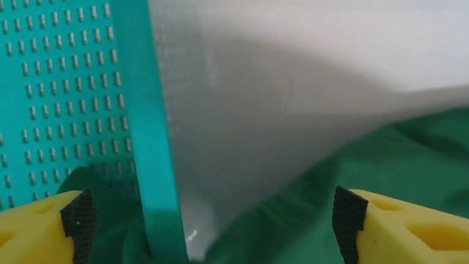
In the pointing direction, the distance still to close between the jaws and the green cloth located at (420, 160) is 3.3 in.
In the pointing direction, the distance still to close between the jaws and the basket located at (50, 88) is 5.3 in.
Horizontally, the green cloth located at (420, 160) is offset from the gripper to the right.
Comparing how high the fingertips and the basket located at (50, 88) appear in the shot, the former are lower.
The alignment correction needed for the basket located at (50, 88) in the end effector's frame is 4.4 in left and 1.2 in down.
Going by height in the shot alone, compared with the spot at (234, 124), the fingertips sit lower.
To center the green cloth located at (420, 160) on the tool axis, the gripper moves 4.7 in right and 2.0 in down.
